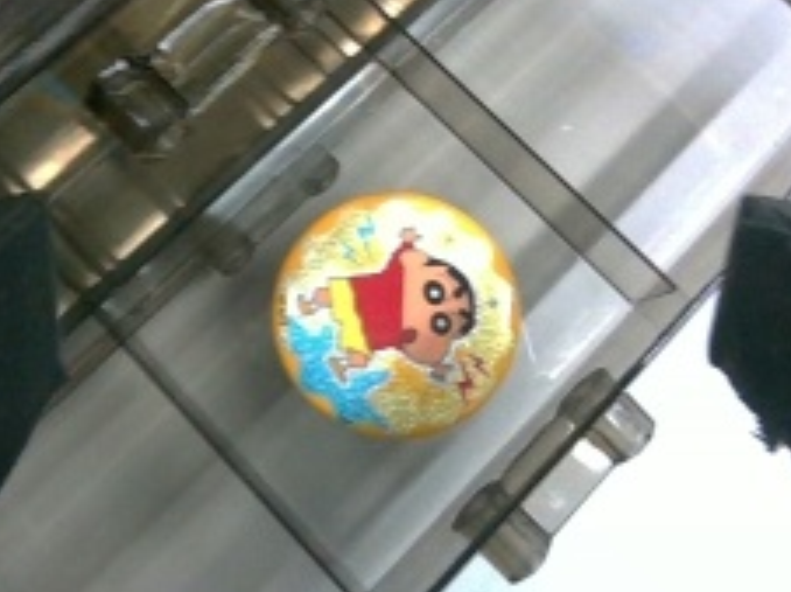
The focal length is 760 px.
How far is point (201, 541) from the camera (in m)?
0.16
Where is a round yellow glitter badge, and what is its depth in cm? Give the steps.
Position in the image: (393, 292)
Endpoints: (274, 315), (519, 315)
Size in the image = 519 - 274 = 245 px
Physical size ≈ 4.4 cm
Distance = focal length * physical size / size in the image = 760 * 4.4 / 245 = 13.6 cm
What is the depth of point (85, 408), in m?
0.17
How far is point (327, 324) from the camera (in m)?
0.14
